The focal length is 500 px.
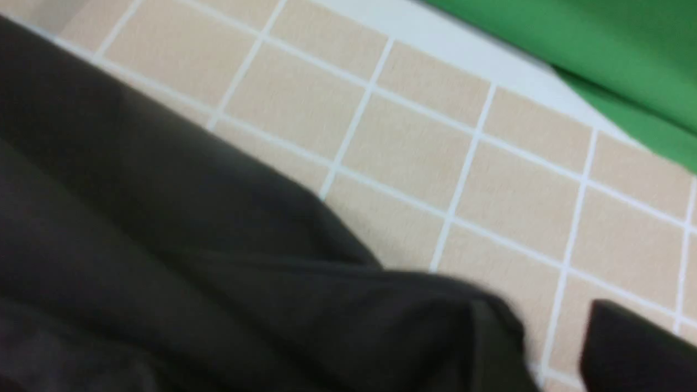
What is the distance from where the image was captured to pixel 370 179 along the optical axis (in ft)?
0.63

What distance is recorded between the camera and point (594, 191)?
20.8 centimetres

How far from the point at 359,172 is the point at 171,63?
83mm

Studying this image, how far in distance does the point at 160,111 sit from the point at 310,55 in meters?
0.06

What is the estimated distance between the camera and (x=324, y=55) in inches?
8.15

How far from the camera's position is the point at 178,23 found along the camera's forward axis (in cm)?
19.7

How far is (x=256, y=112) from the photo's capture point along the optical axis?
0.634ft

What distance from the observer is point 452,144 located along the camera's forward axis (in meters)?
0.20

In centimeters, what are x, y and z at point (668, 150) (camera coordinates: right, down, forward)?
(14.1, -2.0, 22.2)

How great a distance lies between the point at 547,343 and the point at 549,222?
46 millimetres

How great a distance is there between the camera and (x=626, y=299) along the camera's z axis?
19.4 cm

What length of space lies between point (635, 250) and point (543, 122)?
64mm

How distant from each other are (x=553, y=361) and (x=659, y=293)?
0.178 ft

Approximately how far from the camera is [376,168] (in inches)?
7.62

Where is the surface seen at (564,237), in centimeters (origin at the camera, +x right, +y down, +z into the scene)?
(8.5, 1.6, 19.7)

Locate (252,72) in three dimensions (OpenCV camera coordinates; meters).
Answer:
(-0.038, -0.049, 0.198)

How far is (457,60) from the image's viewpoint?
22.0 centimetres

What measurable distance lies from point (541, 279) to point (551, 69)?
0.10m
